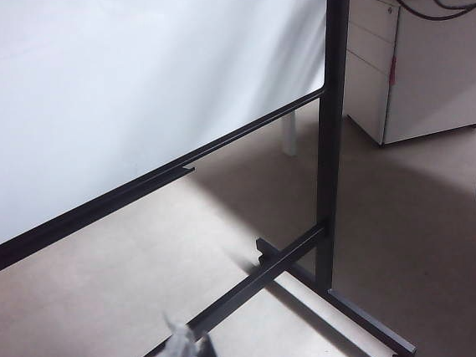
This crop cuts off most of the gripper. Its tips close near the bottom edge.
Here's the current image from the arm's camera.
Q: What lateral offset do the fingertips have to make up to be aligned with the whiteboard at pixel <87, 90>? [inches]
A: About 6.1 inches to the left.
